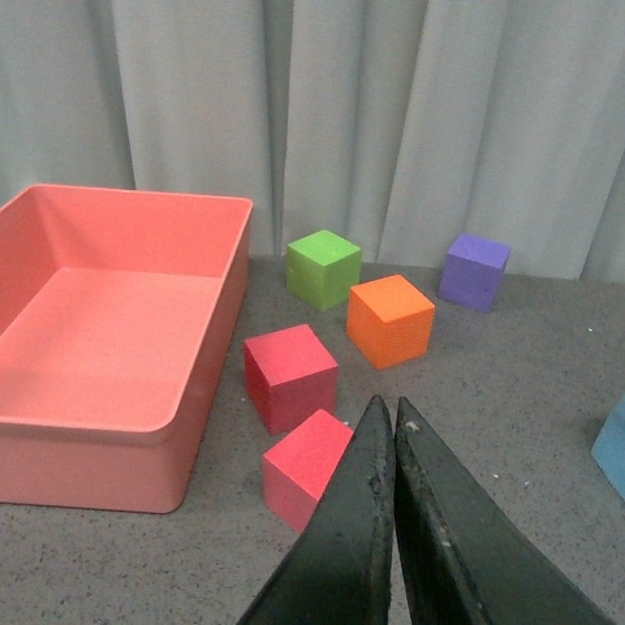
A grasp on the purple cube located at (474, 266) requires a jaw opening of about 6 cm.
